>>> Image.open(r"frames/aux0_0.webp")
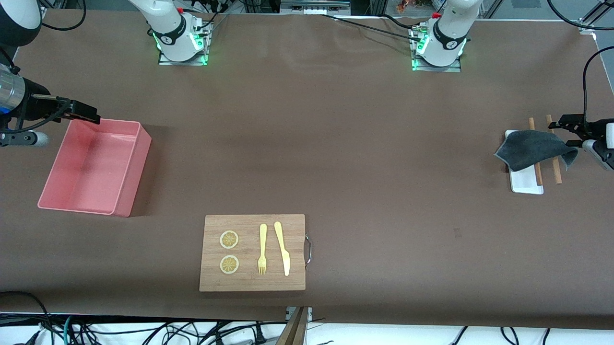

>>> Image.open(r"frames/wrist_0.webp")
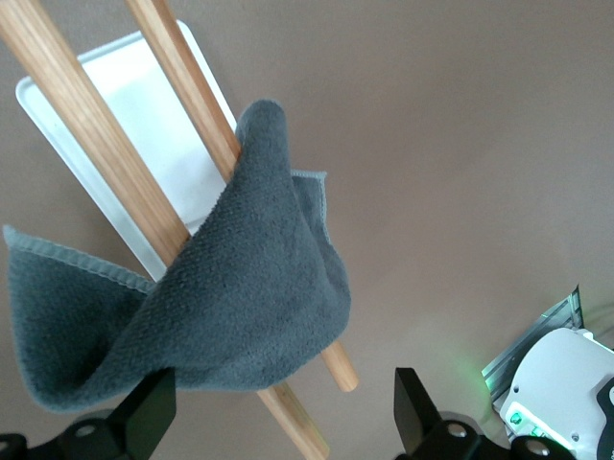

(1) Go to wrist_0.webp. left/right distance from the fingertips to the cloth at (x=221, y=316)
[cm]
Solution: left 2.5
